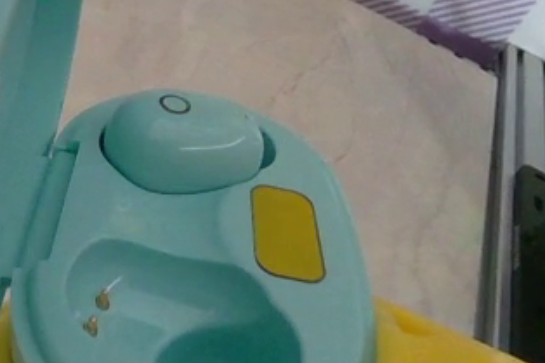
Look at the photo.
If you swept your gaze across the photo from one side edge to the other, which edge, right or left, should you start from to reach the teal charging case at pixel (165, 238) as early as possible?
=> left
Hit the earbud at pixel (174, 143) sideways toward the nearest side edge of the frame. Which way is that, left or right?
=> left
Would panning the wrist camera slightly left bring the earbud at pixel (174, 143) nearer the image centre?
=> yes
